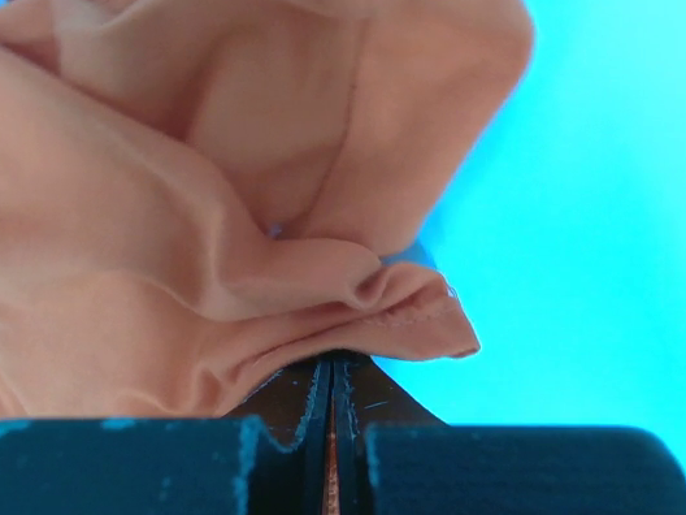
Of the two, point 307,381 and point 480,213, the one nearest the camera is point 307,381.
Point 459,259 has a depth from the camera of 0.15 m.
Weighing point 611,366 against point 587,113 for camera distance, the nearer is point 587,113.
The camera's distance to point 526,382 comes out to 0.16 m.
The camera's distance to point 109,345 comes out to 0.14 m.
